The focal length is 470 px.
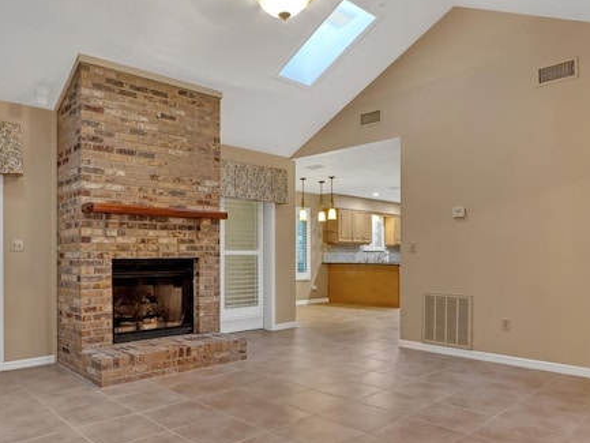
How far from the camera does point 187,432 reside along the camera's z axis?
2.96m

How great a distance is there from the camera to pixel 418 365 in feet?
15.8

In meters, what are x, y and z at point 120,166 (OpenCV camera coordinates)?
(-1.72, -0.53, 4.57)

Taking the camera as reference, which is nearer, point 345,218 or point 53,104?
point 53,104

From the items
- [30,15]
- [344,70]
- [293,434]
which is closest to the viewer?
[293,434]

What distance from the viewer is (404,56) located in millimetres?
5864

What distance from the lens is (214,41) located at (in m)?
4.61

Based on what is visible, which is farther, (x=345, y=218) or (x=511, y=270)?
(x=345, y=218)

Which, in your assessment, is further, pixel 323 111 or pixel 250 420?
pixel 323 111

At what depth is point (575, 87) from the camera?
461 centimetres

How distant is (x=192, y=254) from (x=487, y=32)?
4.00 metres

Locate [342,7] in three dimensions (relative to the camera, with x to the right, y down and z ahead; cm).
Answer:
(50, -225, 505)

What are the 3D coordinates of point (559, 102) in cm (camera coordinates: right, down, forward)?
(256, -114, 469)

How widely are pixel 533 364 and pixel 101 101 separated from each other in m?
4.97

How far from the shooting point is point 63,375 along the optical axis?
4.29m

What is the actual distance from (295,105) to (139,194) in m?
2.37

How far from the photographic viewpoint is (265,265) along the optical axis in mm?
6981

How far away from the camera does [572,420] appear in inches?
129

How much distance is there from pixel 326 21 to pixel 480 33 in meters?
1.70

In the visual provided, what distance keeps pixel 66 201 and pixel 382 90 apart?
3.96 meters

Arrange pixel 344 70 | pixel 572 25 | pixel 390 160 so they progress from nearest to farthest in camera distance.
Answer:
pixel 572 25 < pixel 344 70 < pixel 390 160

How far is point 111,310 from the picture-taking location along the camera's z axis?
4472mm

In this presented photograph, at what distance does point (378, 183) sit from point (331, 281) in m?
2.72
